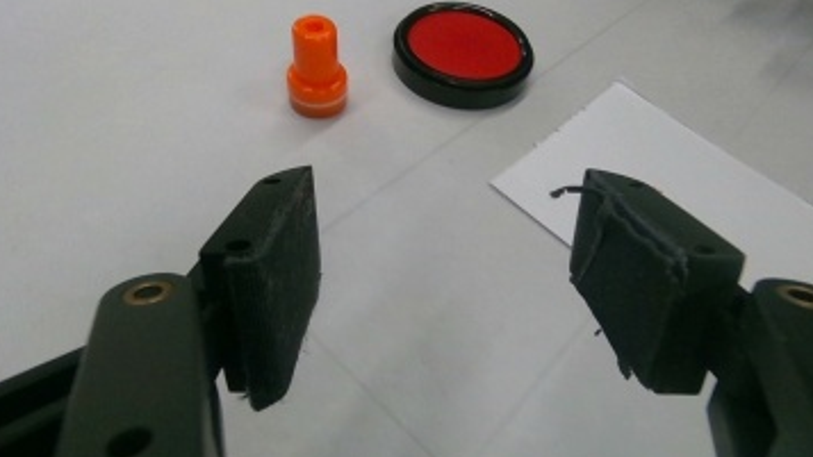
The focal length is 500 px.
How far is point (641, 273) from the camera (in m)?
0.089
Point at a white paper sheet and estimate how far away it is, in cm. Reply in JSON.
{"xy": [620, 137], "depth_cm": 23.1}
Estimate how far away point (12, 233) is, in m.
0.166
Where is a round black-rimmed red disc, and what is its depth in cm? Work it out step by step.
Location: (463, 51)
Endpoints: (395, 55), (531, 55)
Size in pixels = 531 - 395 = 136 px
Physical size: about 6.6 cm
Depth = focal length * physical size / size in pixels = 500 * 6.6 / 136 = 24.3 cm
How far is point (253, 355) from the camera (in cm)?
8.1
